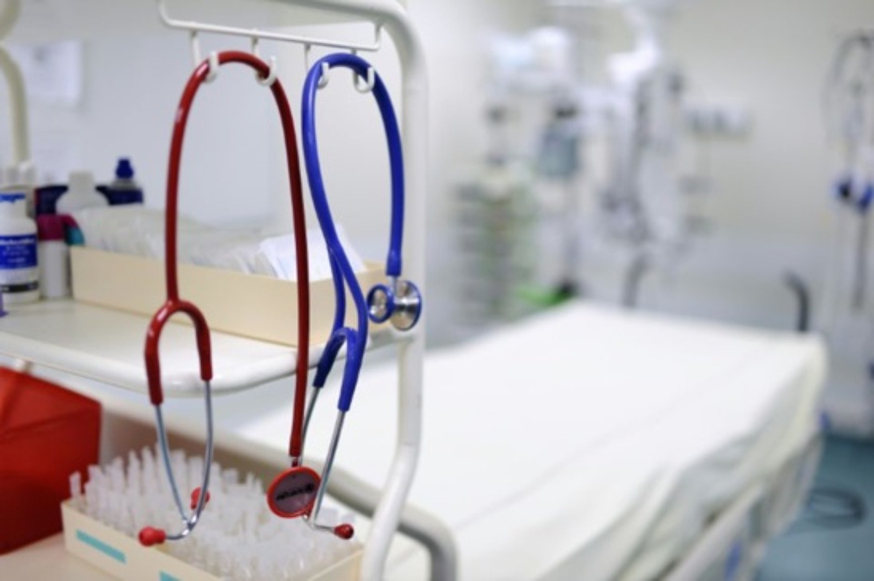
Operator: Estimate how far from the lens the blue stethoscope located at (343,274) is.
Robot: 1072 millimetres
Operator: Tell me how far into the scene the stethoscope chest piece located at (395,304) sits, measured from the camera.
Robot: 1149 millimetres
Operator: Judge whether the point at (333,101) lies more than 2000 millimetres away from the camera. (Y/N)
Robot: N
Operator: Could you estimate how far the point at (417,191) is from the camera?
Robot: 1161 millimetres
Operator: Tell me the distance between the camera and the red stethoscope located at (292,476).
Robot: 1041 millimetres
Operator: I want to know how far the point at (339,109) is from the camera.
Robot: 1173 millimetres
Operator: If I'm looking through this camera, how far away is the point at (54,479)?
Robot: 1248 millimetres
